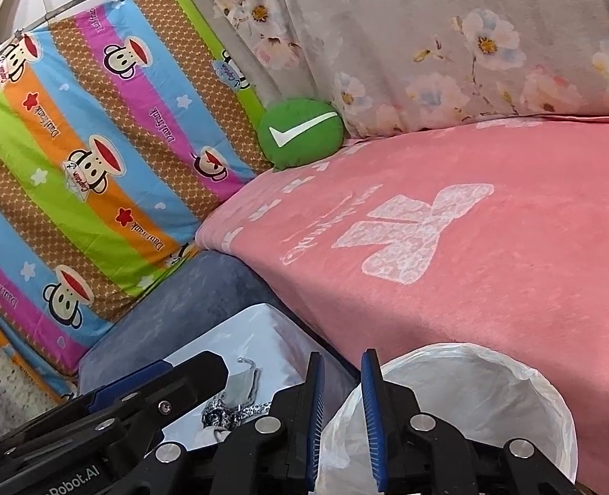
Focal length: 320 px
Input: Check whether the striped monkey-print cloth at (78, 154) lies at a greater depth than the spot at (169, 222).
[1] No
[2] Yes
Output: [1] No
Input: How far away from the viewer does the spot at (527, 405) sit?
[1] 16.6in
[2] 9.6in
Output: [2] 9.6in
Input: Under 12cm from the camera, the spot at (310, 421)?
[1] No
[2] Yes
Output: [2] Yes
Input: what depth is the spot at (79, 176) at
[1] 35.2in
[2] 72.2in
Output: [1] 35.2in
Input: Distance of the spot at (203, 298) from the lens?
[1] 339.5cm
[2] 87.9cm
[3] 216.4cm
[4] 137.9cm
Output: [2] 87.9cm
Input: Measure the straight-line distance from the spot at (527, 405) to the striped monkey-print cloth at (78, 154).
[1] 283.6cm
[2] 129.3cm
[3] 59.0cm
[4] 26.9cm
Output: [2] 129.3cm
